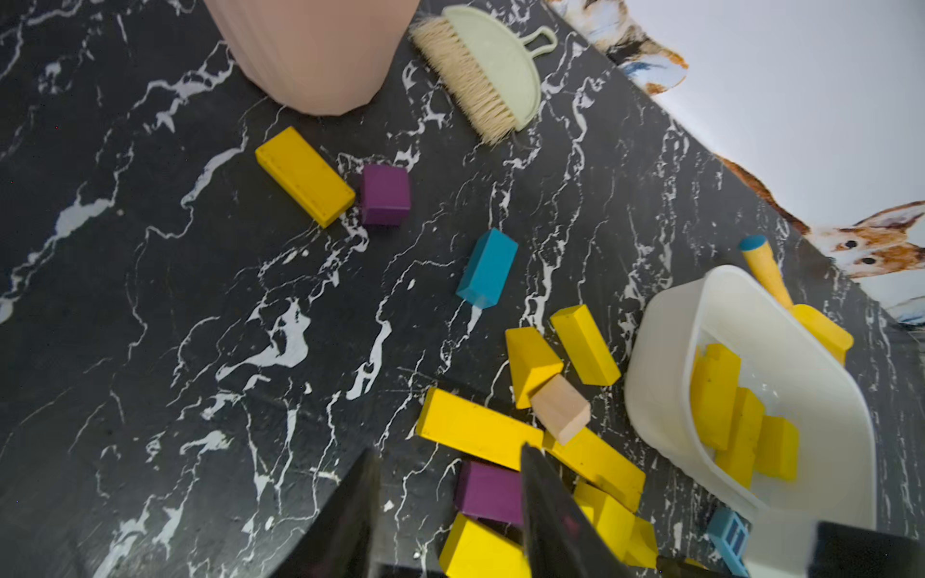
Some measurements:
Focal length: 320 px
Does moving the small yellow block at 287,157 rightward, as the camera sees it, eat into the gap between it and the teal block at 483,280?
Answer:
Yes.
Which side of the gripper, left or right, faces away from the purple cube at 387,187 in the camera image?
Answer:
Right.
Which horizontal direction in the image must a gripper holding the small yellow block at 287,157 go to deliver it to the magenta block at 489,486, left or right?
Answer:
Right.
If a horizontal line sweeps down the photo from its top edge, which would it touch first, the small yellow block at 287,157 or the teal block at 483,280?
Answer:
The small yellow block.
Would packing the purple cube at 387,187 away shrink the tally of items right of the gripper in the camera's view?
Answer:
No.
